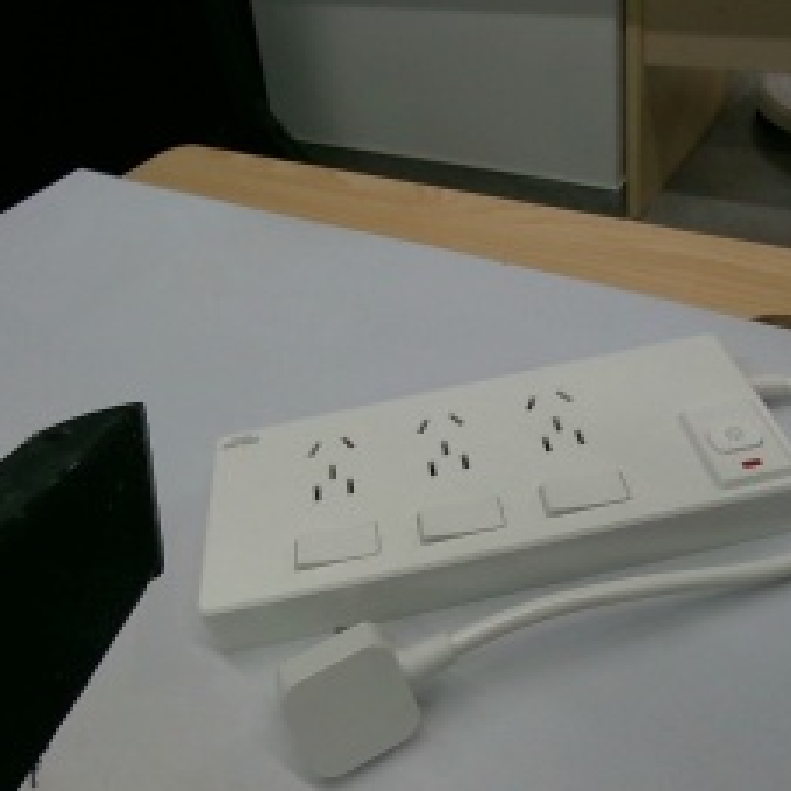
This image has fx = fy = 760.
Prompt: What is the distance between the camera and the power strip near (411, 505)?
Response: 272 millimeters

